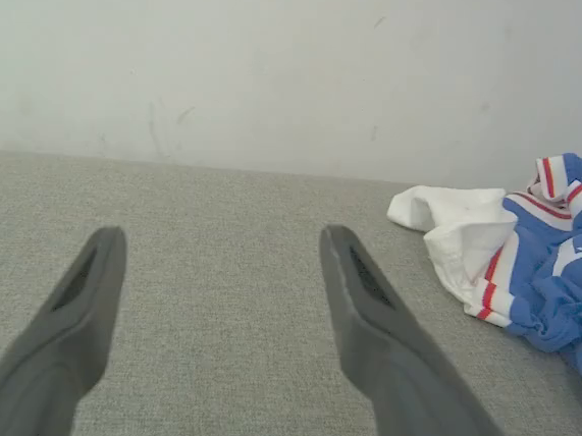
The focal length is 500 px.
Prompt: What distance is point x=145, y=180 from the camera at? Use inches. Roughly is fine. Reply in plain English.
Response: Maybe 16 in.

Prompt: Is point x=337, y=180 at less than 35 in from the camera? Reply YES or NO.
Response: YES.

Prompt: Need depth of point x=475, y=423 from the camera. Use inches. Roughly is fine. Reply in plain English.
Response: Its depth is about 3 in.

